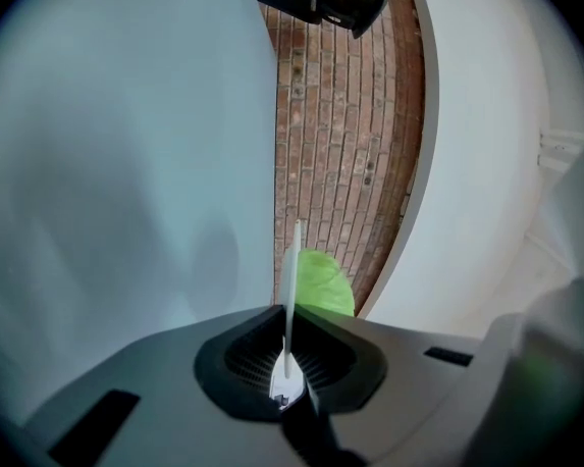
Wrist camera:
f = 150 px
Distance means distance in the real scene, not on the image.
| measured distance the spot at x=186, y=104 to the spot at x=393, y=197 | 0.846 m. |
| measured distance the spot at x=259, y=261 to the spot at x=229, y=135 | 0.406 m. |
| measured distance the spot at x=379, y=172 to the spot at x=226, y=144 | 0.677 m. |
